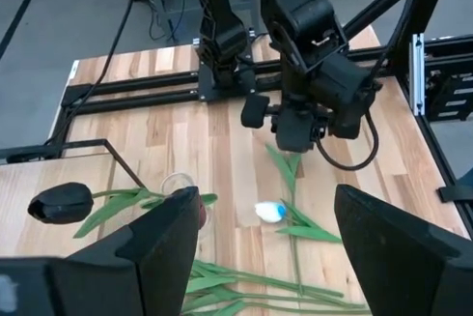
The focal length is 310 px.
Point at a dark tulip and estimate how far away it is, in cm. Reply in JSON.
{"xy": [60, 206], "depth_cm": 24.7}
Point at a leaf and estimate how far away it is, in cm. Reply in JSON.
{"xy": [311, 233], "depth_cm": 50.6}
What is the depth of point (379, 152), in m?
0.575
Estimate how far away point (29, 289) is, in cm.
3.5
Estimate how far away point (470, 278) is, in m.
0.052
